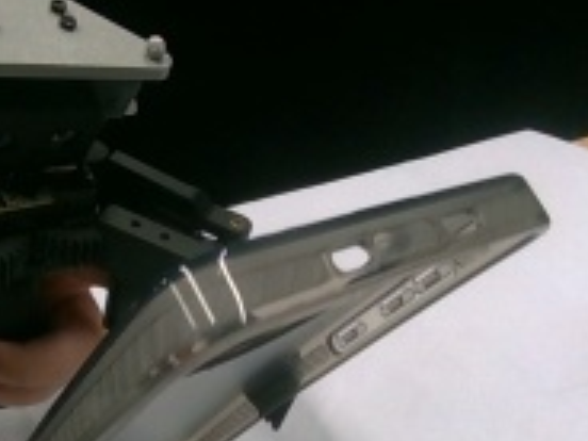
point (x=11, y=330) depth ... 0.212 meters
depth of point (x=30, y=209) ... 0.197 meters
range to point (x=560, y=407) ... 0.290 meters
